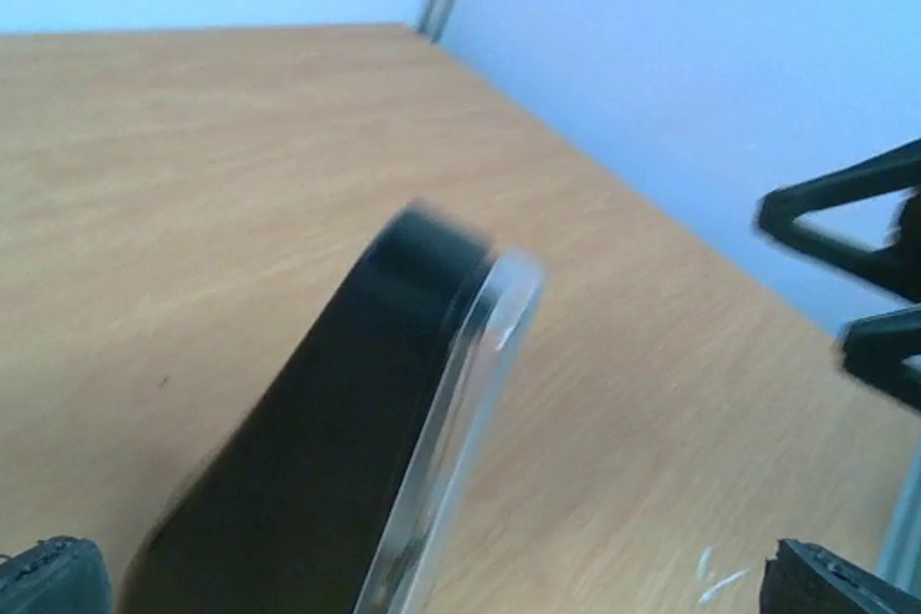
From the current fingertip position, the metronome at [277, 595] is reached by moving 4.8 cm left, 9.3 cm down and 8.4 cm forward.
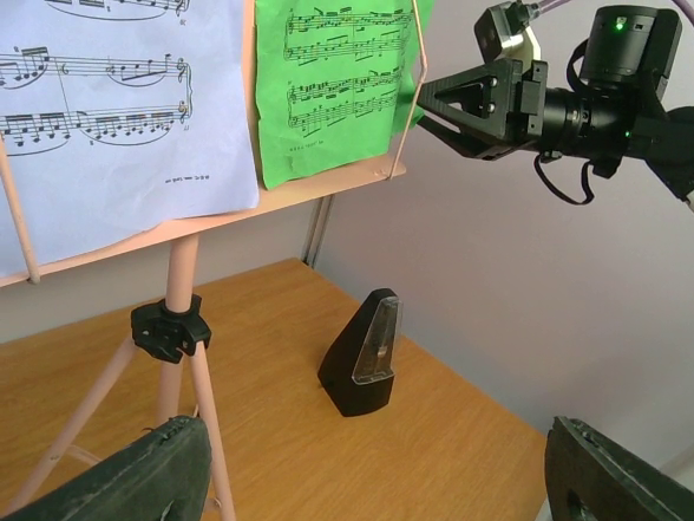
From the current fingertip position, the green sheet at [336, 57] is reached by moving 2.9 cm left, 7.0 cm up and 25.9 cm forward.
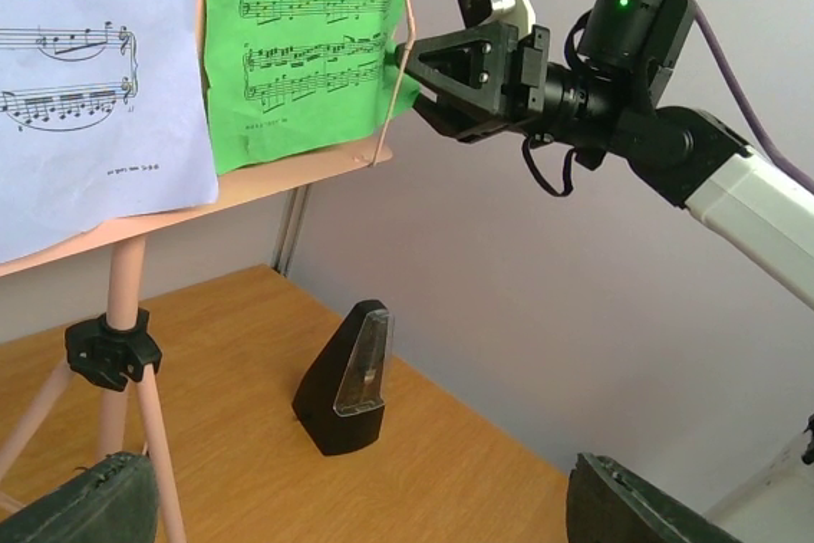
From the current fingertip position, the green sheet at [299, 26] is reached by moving 3.6 cm left, 6.6 cm up and 25.8 cm forward.
